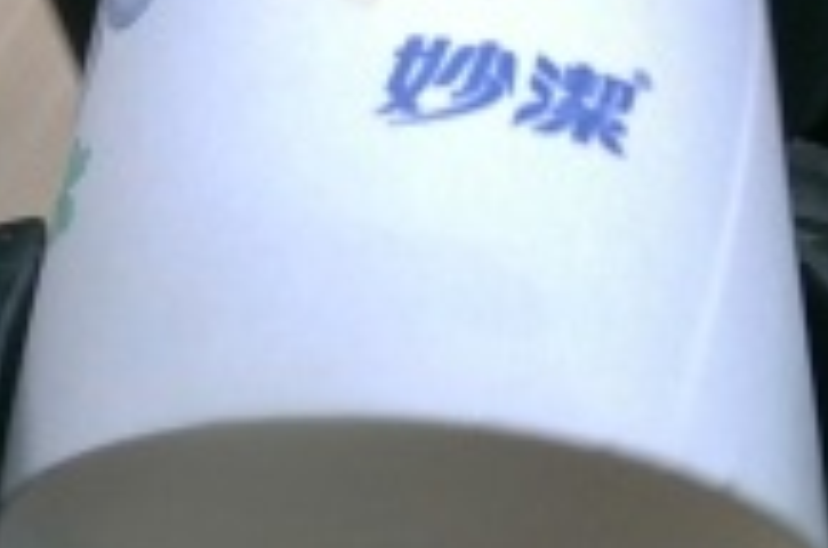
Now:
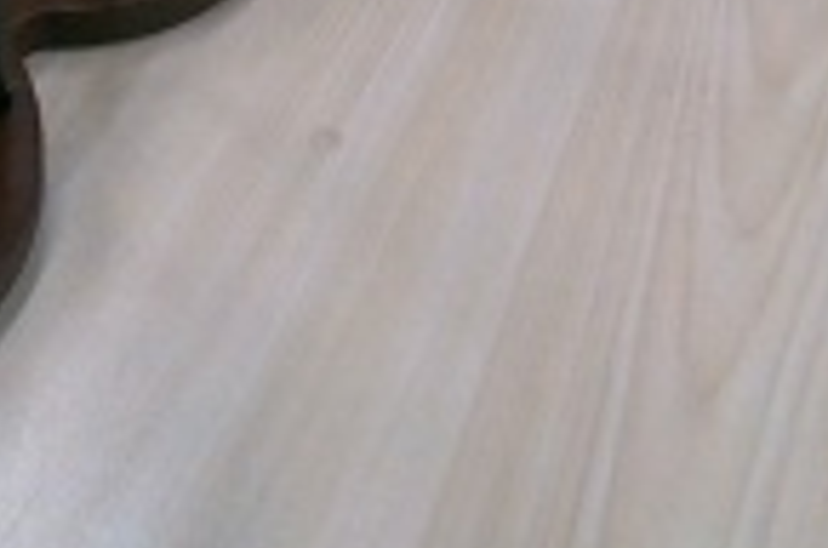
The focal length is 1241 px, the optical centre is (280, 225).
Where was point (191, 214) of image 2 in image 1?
out of view
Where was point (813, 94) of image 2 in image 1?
hidden
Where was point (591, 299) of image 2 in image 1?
out of view
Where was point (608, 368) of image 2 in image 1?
out of view
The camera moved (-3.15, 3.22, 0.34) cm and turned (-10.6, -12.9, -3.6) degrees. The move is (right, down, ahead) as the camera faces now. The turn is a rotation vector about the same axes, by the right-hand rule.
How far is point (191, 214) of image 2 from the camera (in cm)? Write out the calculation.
Match in image 1: out of view, so can't triangulate
Estimated depth ≈ 21.9 cm
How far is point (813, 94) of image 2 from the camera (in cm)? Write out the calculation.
Match in image 1: hidden, so can't triangulate
Estimated depth ≈ 26.1 cm
